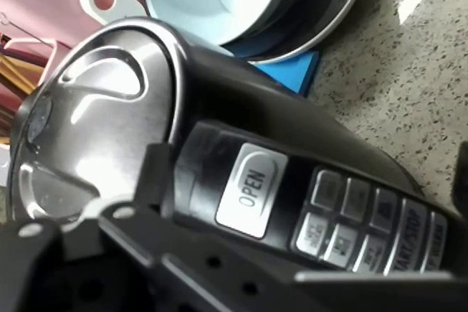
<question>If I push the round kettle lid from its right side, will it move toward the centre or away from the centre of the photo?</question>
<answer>Away from the centre</answer>
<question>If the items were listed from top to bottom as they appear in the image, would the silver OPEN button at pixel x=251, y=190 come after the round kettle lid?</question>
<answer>Yes</answer>
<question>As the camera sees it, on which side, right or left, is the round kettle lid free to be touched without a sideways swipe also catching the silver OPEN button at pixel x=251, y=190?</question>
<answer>Left</answer>
